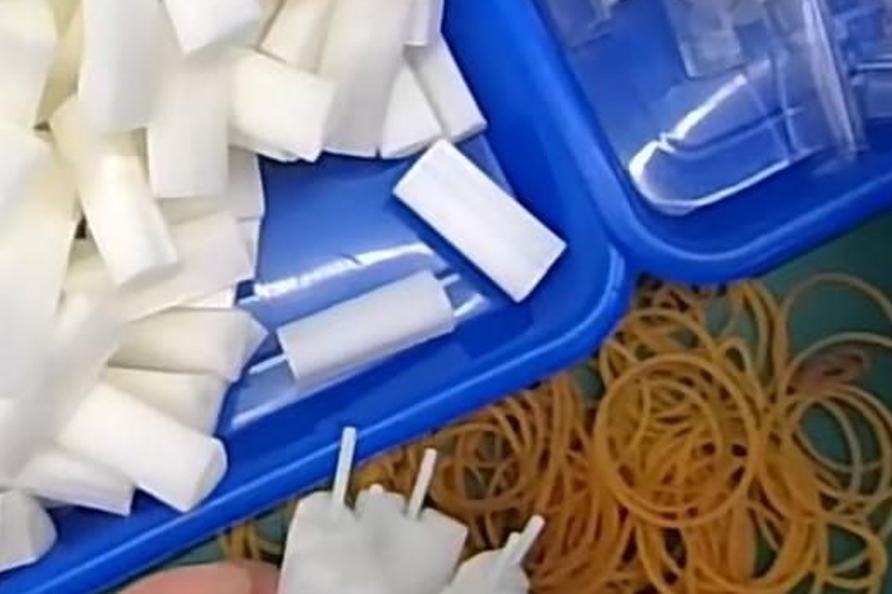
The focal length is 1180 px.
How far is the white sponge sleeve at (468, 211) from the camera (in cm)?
31.6
